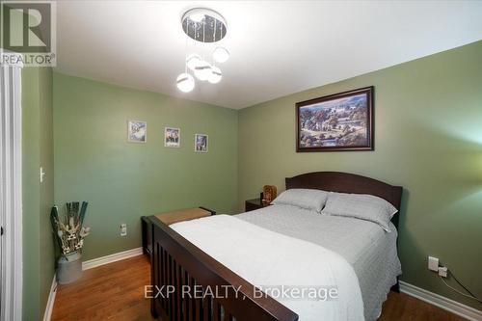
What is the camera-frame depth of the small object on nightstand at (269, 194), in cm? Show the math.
Opposite edges: (268, 184), (268, 204)
Real size across the view ≈ 32.3 cm
Size in the image = 204 - 184 = 20 px
Focal length ≈ 200 px
Distance = focal length * real size / size in the image = 200 * 32.3 / 20 = 323.0 cm
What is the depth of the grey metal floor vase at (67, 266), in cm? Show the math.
Opposite edges: (69, 253), (69, 283)
Real size across the view ≈ 33.4 cm
Size in the image = 283 - 253 = 30 px
Distance = focal length * real size / size in the image = 200 * 33.4 / 30 = 222.7 cm
